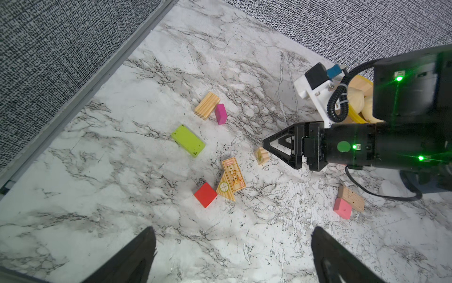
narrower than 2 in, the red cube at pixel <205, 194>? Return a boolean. true
